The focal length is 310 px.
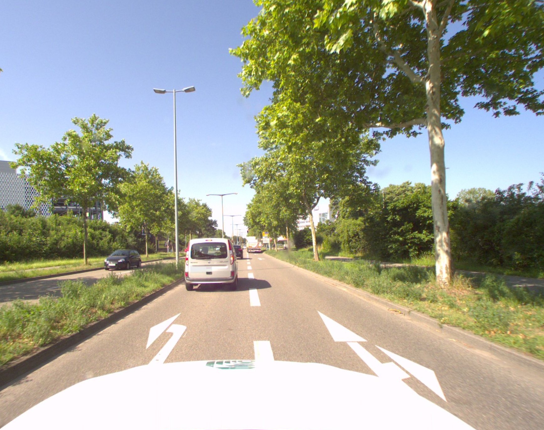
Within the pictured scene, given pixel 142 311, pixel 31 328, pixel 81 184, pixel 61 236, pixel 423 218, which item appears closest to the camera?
pixel 31 328

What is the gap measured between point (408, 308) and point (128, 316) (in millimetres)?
5914

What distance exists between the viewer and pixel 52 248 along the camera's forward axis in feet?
110

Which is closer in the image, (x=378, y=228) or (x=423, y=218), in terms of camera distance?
(x=423, y=218)

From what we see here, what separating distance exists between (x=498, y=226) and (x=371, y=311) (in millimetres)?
11108

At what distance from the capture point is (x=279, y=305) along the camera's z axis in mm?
7402

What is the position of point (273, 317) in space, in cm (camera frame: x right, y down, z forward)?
(1, 207, 615)

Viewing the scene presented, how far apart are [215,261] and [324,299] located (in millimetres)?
3394

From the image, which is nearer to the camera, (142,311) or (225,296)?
(142,311)

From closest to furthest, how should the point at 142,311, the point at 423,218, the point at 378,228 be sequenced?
the point at 142,311, the point at 423,218, the point at 378,228

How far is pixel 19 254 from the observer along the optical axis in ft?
92.4

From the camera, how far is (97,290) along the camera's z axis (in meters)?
6.76

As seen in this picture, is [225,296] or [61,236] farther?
[61,236]

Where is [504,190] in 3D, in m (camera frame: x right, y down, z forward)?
(12.00, -1.12, 18.33)

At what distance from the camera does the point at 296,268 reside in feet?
64.6

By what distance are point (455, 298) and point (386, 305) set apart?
133 cm

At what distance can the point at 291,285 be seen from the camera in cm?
1112

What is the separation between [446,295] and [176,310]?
5838 mm

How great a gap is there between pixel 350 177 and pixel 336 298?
642 inches

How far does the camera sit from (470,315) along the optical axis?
5578 millimetres

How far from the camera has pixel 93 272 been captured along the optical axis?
61.3 ft

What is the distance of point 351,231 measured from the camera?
34.4m

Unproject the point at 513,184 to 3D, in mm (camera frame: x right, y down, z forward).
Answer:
(11630, -1366, 17217)
